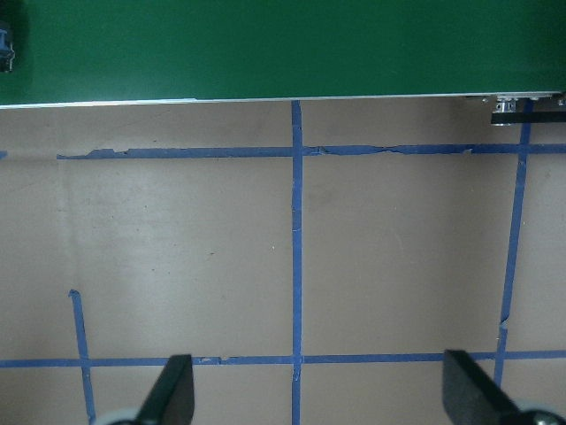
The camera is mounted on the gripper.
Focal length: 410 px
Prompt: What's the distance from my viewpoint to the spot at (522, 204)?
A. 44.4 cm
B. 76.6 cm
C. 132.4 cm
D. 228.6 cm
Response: A

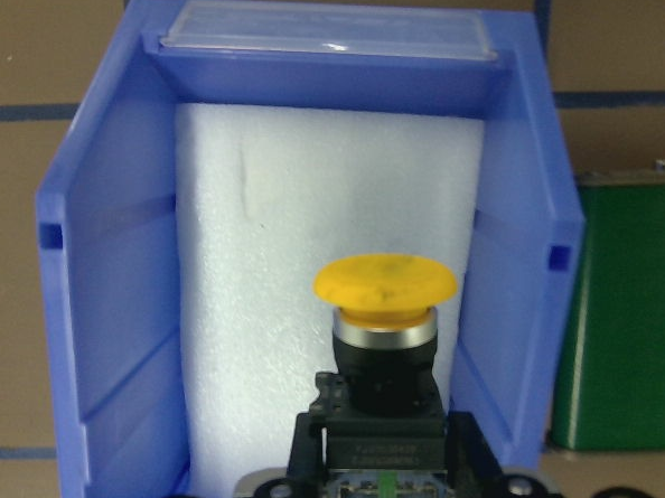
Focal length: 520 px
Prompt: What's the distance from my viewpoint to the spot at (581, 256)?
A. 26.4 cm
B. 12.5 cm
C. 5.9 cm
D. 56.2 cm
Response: A

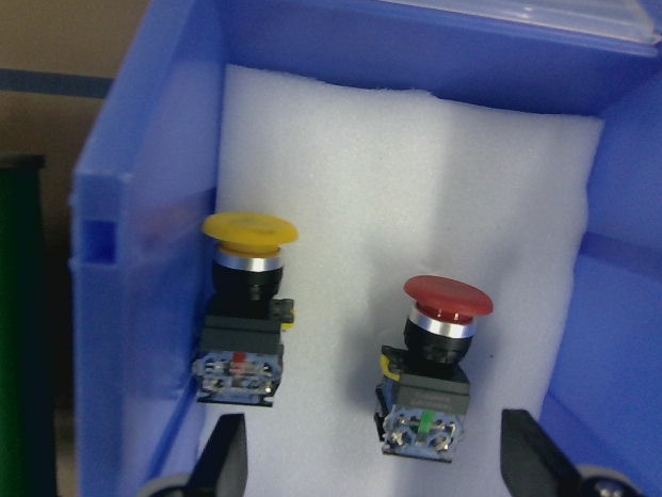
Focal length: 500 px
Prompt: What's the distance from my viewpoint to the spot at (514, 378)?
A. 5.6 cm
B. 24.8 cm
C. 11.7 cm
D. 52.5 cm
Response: B

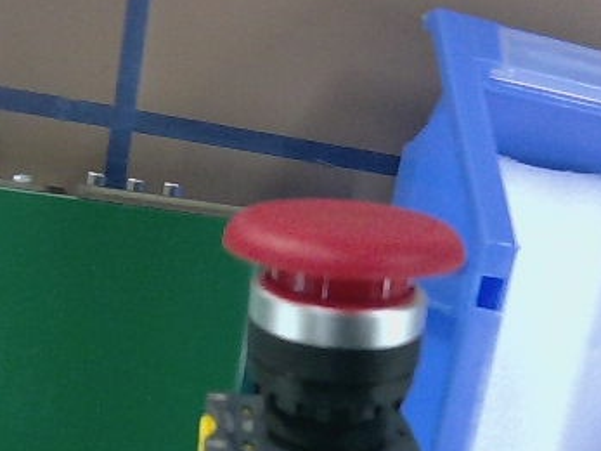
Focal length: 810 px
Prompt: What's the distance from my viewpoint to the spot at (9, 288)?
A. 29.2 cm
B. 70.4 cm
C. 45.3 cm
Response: A

